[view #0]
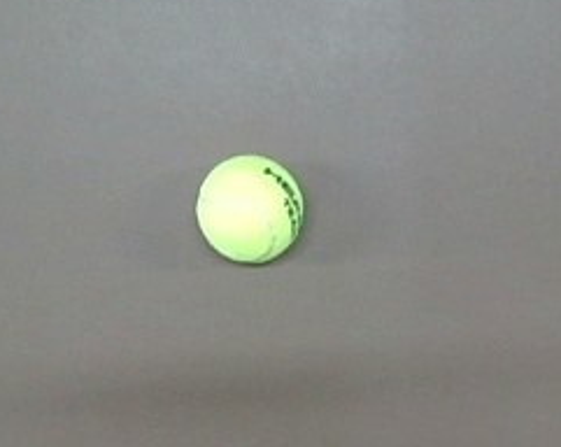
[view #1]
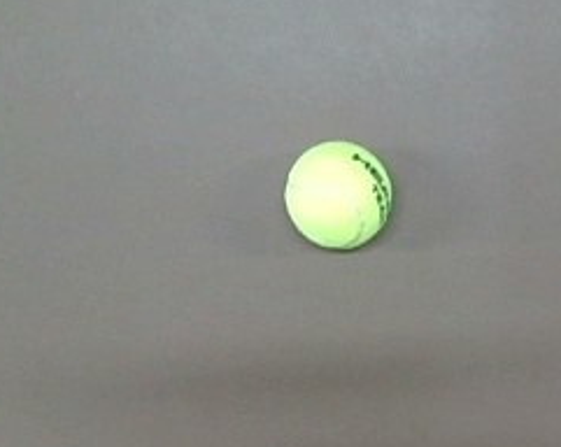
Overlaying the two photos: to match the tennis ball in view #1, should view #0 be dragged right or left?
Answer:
right
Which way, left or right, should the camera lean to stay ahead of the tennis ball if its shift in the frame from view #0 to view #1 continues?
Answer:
right
